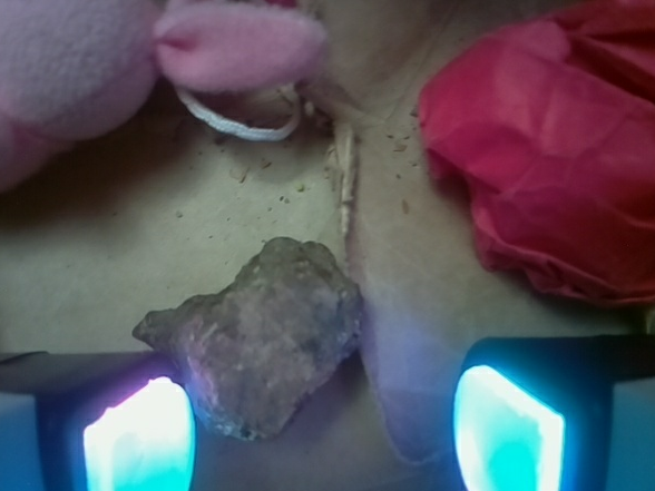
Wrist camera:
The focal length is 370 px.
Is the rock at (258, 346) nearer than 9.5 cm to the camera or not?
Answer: Yes
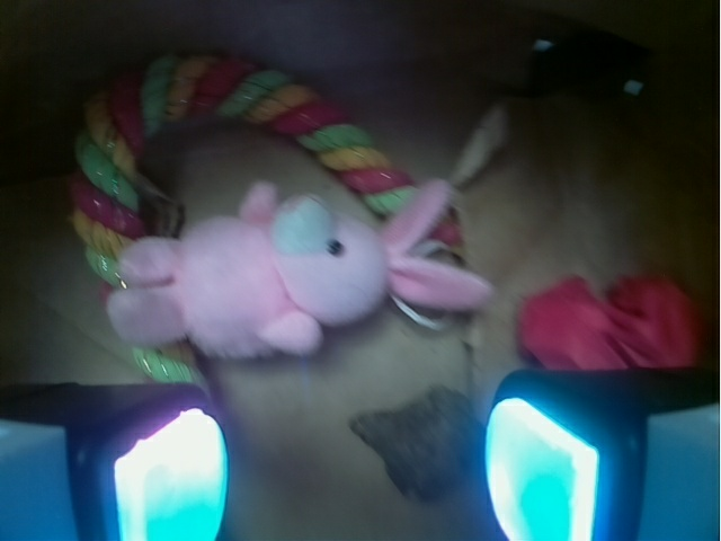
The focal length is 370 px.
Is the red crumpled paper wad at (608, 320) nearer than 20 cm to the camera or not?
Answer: Yes
